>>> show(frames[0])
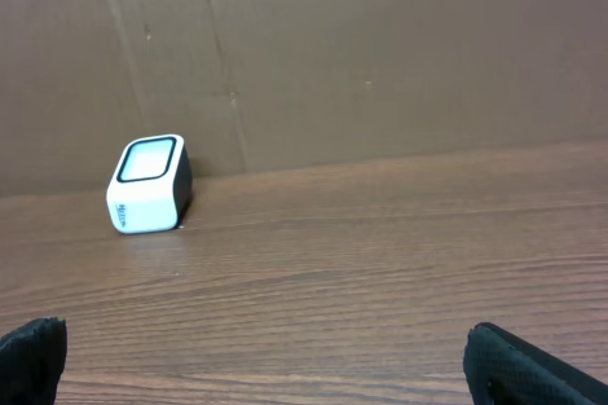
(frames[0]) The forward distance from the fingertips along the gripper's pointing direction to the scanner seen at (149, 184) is four hundred millimetres.
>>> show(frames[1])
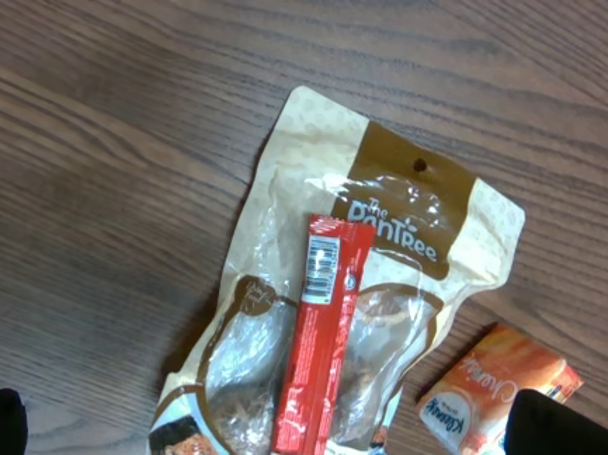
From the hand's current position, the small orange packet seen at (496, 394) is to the right.
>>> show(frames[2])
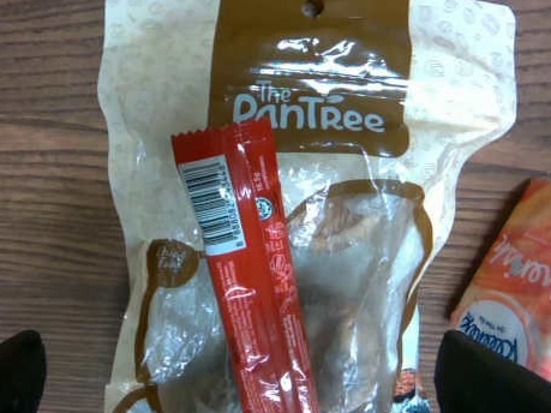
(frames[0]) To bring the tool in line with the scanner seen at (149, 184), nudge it left.
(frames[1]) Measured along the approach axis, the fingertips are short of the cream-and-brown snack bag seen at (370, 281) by one hundred thirty-three millimetres.
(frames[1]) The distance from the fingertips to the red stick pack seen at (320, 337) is one hundred thirty-six millimetres.
